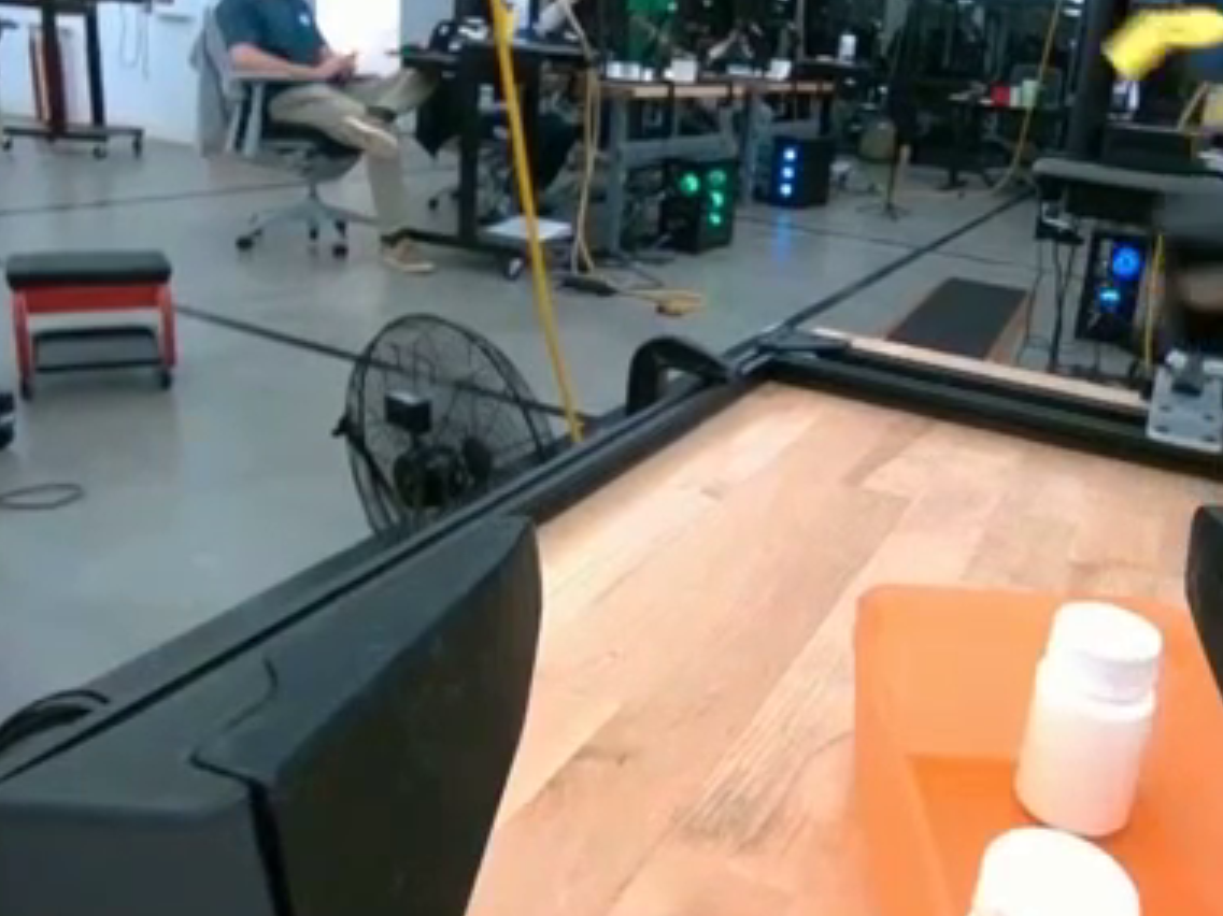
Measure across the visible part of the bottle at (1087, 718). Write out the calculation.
Actual span: about 3.9 cm
Edge pixels: (1030, 706), (1150, 732)
Apparent span = sqrt((1150 - 1030)^2 + (732 - 706)^2) = 123 px
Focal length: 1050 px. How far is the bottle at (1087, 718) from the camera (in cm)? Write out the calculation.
Distance from the camera = focal length * actual span / apparent span = 1050 * 3.9 / 123 = 33.3 cm
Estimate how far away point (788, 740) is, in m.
0.395
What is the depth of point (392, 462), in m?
1.950
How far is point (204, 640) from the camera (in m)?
0.388
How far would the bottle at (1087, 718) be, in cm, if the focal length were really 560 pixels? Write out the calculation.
Distance from the camera = focal length * actual span / apparent span = 560 * 3.9 / 123 = 17.8 cm
